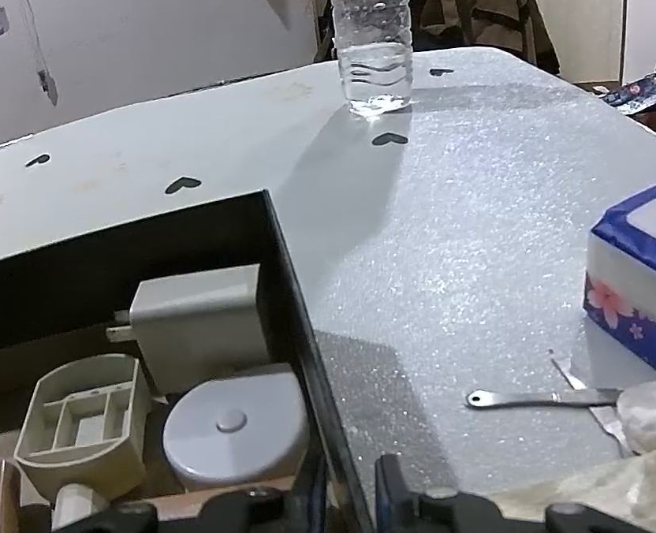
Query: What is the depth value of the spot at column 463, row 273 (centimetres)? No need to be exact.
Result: 28 cm.
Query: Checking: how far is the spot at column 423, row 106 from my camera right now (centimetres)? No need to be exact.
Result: I'd estimate 50 cm.
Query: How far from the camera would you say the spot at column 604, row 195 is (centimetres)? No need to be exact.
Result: It's roughly 33 cm from the lens.
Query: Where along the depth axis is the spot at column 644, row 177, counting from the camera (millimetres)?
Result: Its depth is about 349 mm.
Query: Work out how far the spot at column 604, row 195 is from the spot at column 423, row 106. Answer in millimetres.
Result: I get 209 mm.
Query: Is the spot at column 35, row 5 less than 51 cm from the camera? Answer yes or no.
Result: No
